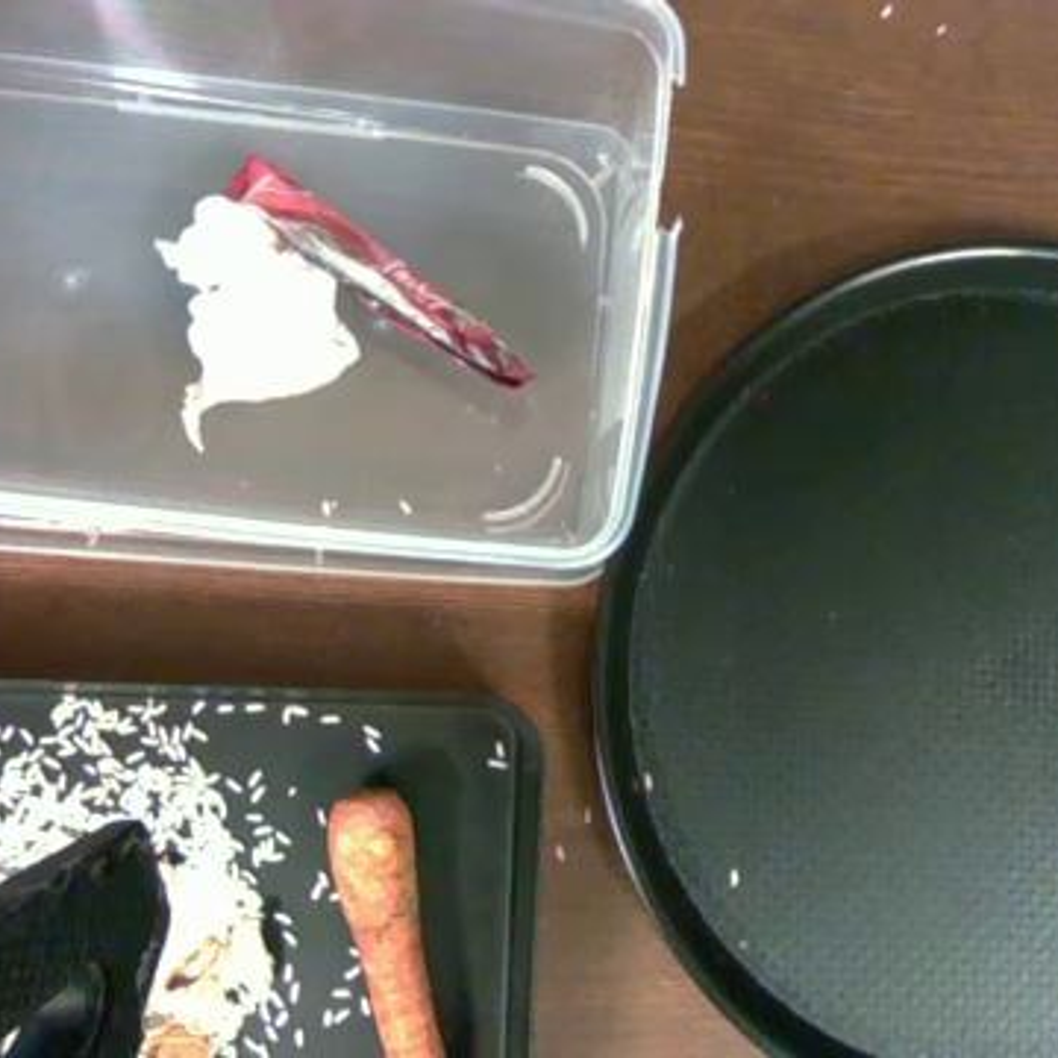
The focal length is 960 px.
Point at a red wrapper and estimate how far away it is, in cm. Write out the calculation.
Pixel: (327, 239)
Endpoints: (239, 171), (518, 385)
Size in the image = √((518 − 239)² + (385 − 171)²) = 352 px
Physical size ≈ 13.0 cm
Distance = focal length × physical size ÷ size in the image = 960 × 13.0 ÷ 352 = 35.5 cm
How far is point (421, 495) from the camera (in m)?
0.377
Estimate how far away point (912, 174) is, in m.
0.421
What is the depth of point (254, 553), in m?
0.369
